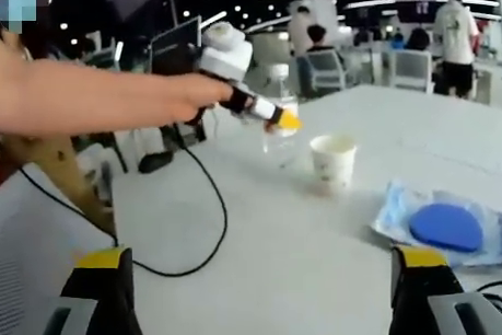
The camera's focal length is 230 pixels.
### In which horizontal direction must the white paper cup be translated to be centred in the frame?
Left

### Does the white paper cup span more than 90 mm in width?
No

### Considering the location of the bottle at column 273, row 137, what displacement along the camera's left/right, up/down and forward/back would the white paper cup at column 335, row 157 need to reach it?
80 mm to the left; 30 mm up; 67 mm forward

